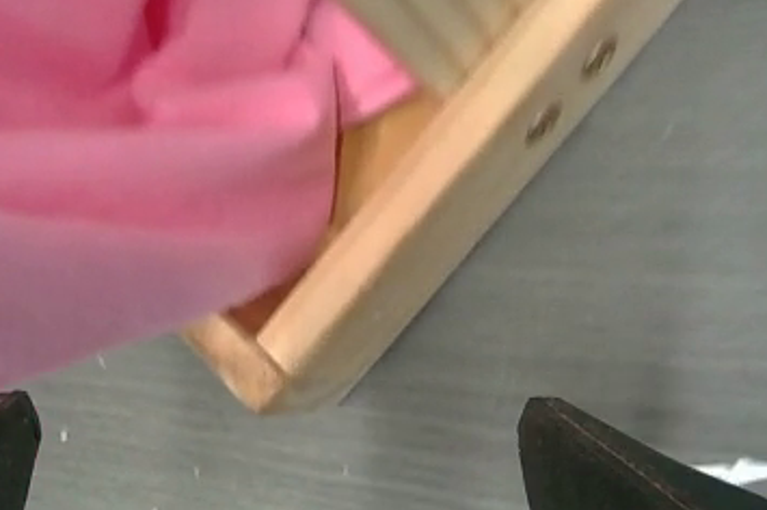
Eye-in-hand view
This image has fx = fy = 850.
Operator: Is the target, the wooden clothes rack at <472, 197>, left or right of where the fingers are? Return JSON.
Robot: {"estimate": "right"}
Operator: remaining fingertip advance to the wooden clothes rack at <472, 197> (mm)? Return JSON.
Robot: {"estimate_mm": 84}
